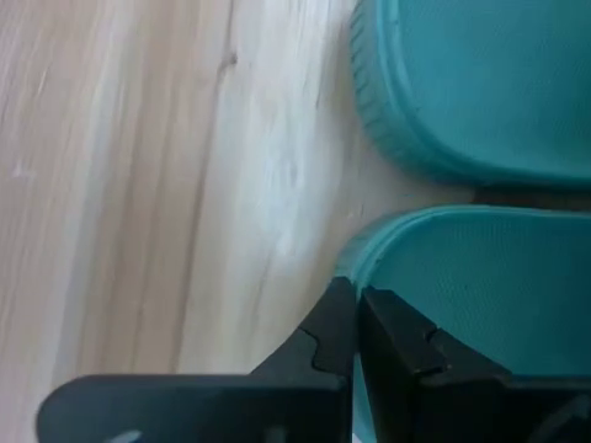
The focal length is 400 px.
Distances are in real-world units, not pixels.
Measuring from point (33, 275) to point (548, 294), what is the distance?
0.531 feet

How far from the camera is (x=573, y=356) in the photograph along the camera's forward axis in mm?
133

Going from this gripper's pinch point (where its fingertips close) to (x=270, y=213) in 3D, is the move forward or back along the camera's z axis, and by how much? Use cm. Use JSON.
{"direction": "forward", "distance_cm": 2.4}

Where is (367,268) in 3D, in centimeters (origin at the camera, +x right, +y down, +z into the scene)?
(2.0, 1.3, 10.9)

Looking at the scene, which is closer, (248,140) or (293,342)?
(293,342)

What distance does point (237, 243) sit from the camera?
0.129 m

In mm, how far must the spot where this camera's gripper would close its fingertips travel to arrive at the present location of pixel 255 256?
38

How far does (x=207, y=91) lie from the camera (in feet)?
0.423

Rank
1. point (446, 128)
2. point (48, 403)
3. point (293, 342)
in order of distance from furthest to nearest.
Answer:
point (446, 128) > point (293, 342) > point (48, 403)

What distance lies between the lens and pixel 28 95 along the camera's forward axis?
0.118 meters

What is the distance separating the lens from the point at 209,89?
129mm

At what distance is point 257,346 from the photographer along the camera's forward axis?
130 mm

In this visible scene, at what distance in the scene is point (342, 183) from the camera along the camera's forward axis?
138 mm

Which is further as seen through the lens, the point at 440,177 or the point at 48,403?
the point at 440,177

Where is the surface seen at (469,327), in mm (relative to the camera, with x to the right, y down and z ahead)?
(57, 35, 127)

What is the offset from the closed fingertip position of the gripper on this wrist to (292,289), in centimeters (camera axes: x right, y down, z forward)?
(-1.7, 0.3, 2.5)

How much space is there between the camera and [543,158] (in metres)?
0.127

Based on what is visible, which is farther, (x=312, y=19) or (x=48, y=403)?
(x=312, y=19)

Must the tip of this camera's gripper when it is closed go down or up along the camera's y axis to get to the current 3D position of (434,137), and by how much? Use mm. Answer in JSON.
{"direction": "up", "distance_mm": 44}

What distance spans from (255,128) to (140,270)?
0.186 ft

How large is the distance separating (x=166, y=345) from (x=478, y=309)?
99 mm

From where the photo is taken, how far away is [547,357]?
132 mm

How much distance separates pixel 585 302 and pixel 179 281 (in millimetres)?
138

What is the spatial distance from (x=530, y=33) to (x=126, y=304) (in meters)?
0.156

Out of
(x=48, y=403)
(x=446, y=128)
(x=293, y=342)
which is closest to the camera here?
(x=48, y=403)

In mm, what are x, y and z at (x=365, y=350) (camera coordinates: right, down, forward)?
(15, 29, 88)

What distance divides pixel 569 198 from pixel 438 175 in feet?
0.188
